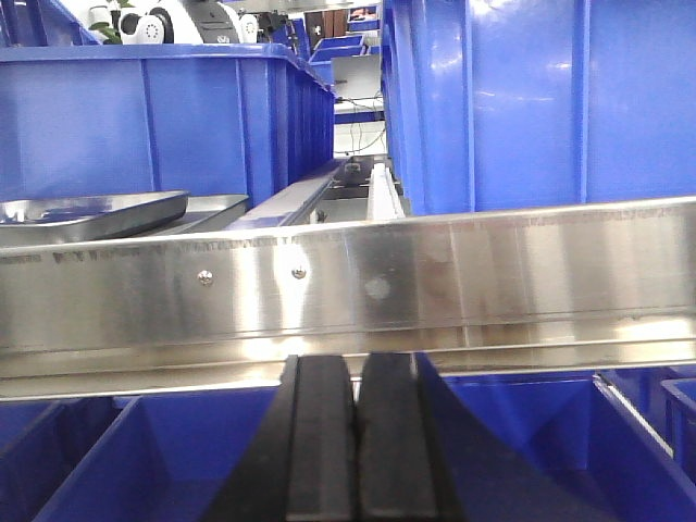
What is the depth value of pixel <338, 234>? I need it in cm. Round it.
30 centimeters

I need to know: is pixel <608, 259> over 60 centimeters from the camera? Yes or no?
no

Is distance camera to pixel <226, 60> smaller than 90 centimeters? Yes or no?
yes

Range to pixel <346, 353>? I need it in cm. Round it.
32 centimeters

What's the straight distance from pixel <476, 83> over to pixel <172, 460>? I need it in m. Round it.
0.86 meters

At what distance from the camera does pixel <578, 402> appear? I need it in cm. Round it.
89 centimeters

